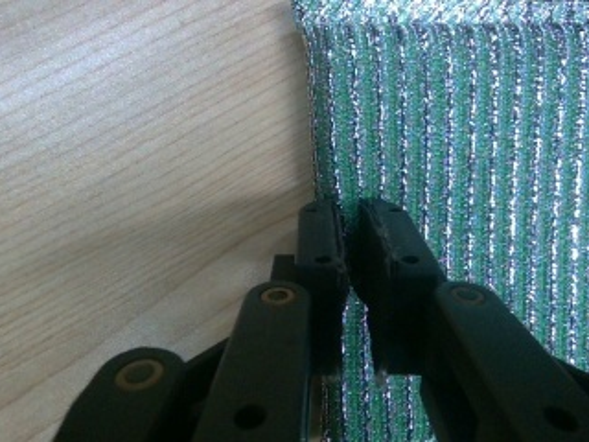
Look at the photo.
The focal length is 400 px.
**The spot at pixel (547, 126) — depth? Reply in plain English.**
Looks like 9.9 cm.

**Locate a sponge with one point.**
(475, 139)

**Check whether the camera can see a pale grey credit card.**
no

